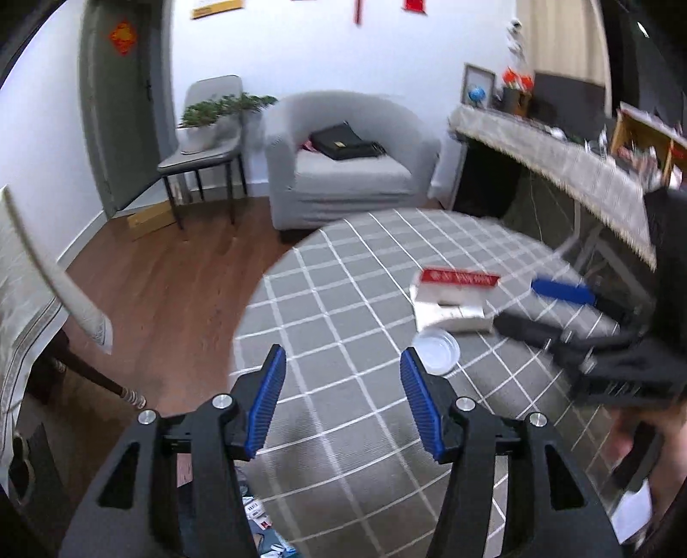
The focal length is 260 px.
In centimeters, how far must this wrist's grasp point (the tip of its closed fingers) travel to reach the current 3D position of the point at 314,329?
9.1

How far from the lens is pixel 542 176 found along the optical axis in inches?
44.02

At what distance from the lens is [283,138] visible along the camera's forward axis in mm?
818

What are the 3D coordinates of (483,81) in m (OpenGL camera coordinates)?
(0.898, 1.283, -1.109)

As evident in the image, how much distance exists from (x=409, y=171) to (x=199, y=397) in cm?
112.2

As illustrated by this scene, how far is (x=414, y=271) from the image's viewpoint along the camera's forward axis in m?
0.28

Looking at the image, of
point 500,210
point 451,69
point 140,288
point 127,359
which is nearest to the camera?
point 127,359

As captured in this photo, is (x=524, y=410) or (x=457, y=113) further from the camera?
(x=457, y=113)

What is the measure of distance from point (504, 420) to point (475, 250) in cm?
29.5

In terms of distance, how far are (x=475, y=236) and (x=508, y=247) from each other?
5.5cm

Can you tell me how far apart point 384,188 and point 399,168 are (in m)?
0.14

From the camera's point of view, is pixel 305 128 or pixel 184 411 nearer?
pixel 184 411

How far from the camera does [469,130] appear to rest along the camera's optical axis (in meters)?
1.20

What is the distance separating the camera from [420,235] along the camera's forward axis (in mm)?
335

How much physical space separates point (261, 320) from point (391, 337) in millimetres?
112

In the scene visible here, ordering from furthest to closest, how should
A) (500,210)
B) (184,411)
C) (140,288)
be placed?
(500,210) > (140,288) > (184,411)

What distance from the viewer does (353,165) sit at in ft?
3.33

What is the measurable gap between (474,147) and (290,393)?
1.54 m

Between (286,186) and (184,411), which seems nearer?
(184,411)

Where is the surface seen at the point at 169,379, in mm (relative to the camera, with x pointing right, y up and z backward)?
(-543, -298, -665)

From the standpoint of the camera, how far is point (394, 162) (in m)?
1.09

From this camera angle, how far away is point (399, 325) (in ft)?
0.74

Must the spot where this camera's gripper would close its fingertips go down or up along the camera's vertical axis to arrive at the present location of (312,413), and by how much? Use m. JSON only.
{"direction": "down", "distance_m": 0.053}

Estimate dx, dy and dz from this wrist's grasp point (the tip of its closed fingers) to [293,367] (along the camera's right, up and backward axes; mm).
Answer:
(-36, -27, -60)

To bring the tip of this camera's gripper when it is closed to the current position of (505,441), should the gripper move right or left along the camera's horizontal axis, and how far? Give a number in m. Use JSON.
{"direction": "right", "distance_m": 0.050}

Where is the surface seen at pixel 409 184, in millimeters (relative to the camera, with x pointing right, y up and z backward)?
(280, 410, -1005)

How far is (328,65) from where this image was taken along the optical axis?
1080mm
